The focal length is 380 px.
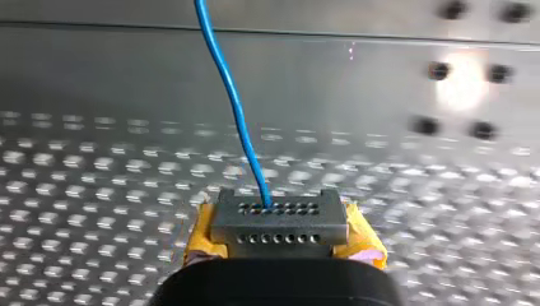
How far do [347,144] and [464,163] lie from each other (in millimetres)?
66

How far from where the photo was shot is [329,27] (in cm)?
20.3

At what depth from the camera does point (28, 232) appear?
0.255 m

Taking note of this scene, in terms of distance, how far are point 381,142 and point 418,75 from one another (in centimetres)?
4.0

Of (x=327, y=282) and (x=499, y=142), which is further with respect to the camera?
(x=499, y=142)

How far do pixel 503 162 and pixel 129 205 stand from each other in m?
0.224

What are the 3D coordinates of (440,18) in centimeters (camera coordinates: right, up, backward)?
(8.6, 7.4, -19.7)

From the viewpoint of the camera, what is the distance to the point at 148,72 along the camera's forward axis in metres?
0.219

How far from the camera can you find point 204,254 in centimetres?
11.2

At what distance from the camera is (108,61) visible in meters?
0.219

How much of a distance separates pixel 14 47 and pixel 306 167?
0.600ft

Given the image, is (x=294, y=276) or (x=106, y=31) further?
(x=106, y=31)

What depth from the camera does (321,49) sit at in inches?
8.13

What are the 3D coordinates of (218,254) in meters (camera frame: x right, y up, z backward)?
(-0.016, -0.027, -0.114)

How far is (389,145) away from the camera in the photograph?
8.60 inches

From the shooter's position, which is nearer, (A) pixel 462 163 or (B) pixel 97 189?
(A) pixel 462 163

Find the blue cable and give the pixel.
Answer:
(236, 115)

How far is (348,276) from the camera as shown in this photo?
0.079 metres
